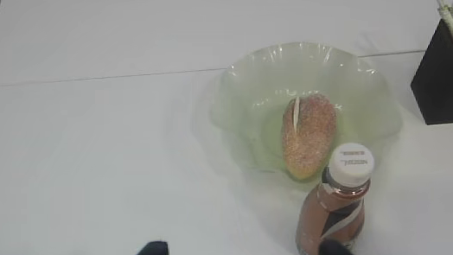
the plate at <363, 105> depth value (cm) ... 53
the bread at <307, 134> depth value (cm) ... 46
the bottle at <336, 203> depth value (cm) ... 34
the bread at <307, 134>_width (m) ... 0.06
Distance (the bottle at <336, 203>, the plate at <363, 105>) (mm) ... 227
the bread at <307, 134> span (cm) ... 10
